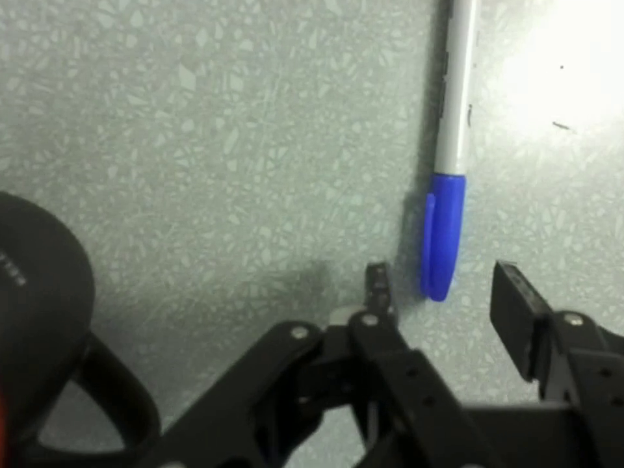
- What's farther from the viewpoint: pixel (268, 386) or pixel (221, 99)?
(a) pixel (221, 99)
(b) pixel (268, 386)
- (a)
- Find the depth of pixel (346, 39).
(a) 25 cm
(b) 17 cm
- (b)
- Need depth of pixel (403, 358) from the camera.
(a) 10 cm
(b) 5 cm
- (a)
- What's the z-distance of pixel (487, 104) from the camera?
(a) 86 cm
(b) 39 cm
(c) 18 cm
(d) 189 cm
- (c)
- At what distance from the camera does pixel (517, 174) appear?
(a) 6 cm
(b) 10 cm
(c) 19 cm
- (c)
